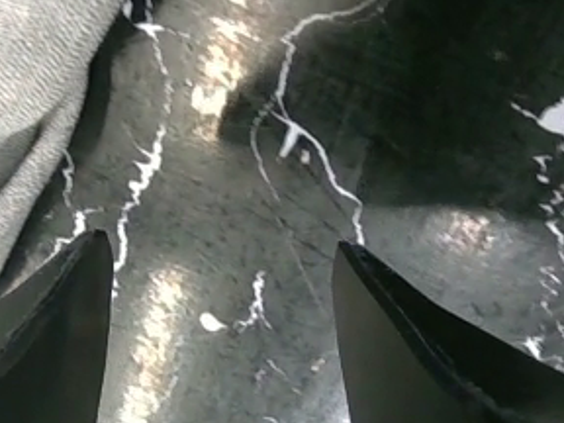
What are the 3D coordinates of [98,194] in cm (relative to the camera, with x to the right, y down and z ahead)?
(-4.5, -0.4, 18.7)

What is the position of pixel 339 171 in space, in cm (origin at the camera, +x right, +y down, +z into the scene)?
(1.2, -0.9, 16.3)

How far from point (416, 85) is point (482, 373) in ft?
0.245

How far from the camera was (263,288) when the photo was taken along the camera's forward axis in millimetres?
185

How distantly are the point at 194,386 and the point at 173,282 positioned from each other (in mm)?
34

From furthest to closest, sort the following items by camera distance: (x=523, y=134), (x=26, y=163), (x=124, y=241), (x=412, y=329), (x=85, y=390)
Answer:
(x=124, y=241)
(x=26, y=163)
(x=523, y=134)
(x=85, y=390)
(x=412, y=329)

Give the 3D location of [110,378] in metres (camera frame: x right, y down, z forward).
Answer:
(-0.049, 0.048, 0.219)

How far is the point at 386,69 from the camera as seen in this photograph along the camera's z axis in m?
0.148

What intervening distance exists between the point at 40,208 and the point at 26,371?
0.370 feet

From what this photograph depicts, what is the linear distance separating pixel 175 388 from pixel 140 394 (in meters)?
0.013

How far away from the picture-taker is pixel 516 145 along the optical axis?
14.8 cm

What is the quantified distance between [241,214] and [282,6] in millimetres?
50

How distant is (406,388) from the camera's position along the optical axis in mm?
92

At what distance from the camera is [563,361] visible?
0.552 feet

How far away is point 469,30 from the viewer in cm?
14.0

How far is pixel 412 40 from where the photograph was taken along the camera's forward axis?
5.66 inches

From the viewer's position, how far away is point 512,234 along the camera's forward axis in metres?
0.157

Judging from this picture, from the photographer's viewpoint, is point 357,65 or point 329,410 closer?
point 357,65

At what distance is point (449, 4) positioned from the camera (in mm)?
139

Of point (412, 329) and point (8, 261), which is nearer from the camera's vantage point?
point (412, 329)

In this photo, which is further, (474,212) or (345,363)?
(474,212)

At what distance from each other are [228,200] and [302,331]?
0.124 ft

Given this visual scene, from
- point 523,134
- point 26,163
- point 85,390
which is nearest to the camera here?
point 85,390
